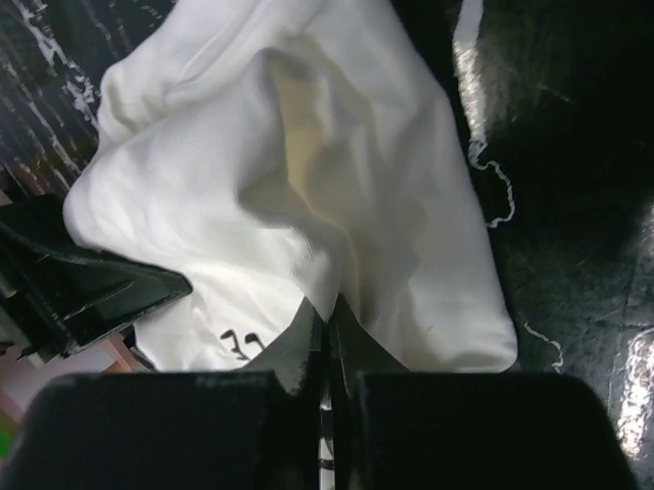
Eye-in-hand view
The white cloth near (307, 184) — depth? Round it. 0.13 m
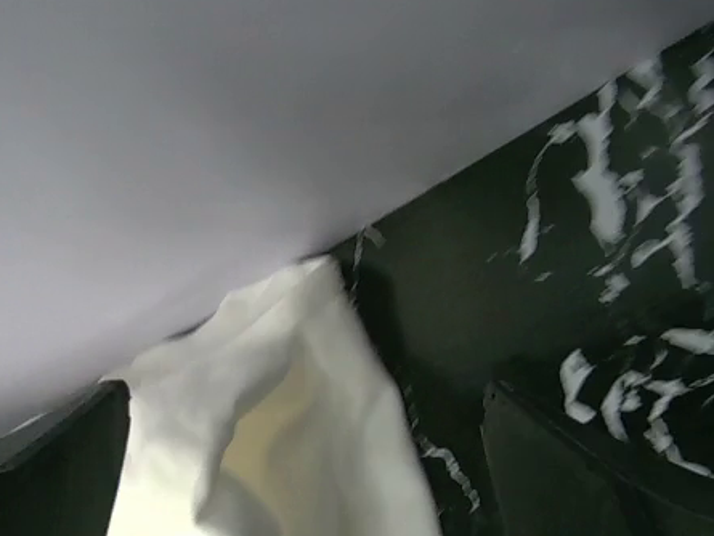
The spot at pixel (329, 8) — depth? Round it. 0.13 m
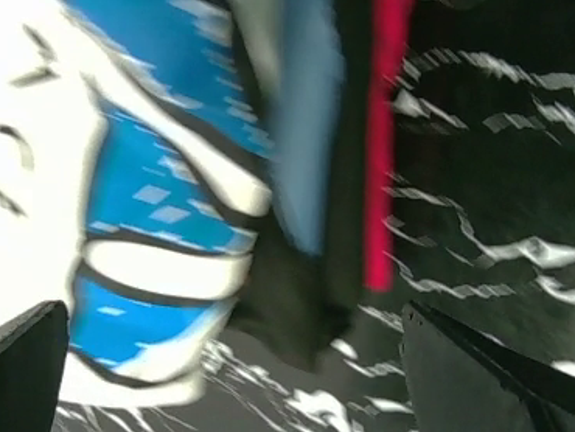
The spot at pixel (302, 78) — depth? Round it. 0.20 m
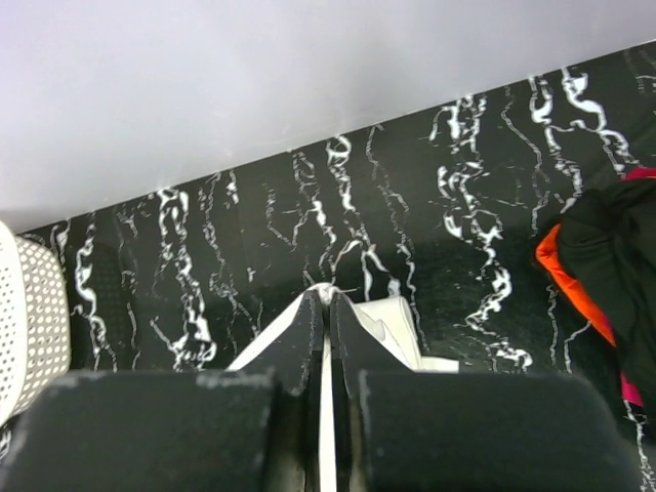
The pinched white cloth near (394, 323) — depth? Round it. 0.39 m
